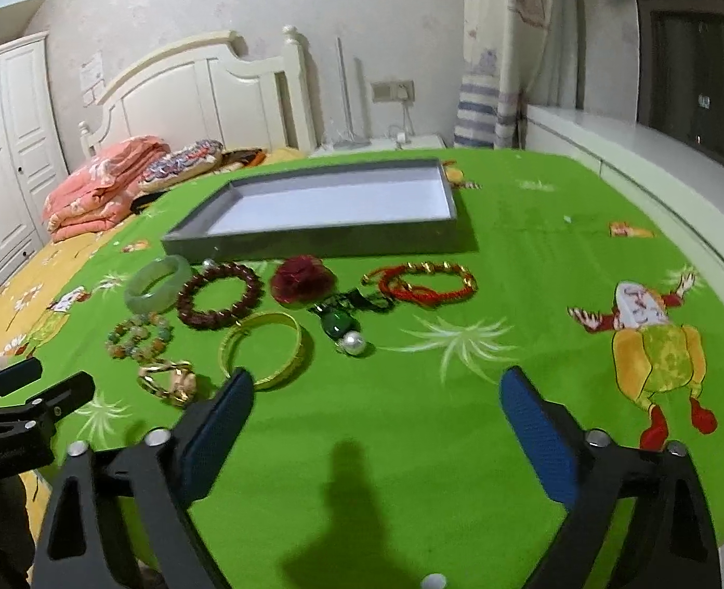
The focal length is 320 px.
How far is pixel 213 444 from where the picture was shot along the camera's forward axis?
77mm

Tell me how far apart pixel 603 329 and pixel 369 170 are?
1.051 ft

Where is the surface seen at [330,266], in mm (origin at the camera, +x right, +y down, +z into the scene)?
(-26, -23, 264)

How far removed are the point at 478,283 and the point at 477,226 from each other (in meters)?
0.09

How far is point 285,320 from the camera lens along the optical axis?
21.8cm

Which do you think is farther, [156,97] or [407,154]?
[156,97]

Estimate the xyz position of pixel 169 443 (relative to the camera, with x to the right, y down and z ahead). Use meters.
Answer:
(-0.050, 0.039, 0.066)

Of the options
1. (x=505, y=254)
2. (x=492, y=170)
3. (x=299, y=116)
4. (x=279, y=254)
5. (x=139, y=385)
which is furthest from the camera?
(x=299, y=116)

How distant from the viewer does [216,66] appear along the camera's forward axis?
1057mm

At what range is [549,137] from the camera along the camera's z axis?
1.829 feet

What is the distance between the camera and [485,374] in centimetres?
16.4

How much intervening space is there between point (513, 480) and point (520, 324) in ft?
0.33

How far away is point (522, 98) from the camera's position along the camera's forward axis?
64.1cm

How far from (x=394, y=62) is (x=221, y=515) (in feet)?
4.60

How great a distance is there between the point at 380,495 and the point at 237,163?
1261mm

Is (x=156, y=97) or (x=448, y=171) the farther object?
(x=156, y=97)

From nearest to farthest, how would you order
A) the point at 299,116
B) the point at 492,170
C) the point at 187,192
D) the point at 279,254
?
1. the point at 279,254
2. the point at 492,170
3. the point at 187,192
4. the point at 299,116

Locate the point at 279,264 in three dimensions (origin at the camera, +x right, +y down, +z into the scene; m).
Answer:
(-0.073, -0.027, 0.278)

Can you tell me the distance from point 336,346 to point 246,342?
0.07m

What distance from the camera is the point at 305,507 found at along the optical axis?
0.12 m

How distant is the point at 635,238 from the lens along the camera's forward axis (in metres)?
0.24

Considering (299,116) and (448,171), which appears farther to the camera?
(299,116)

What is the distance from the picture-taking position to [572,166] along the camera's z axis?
41.1 centimetres
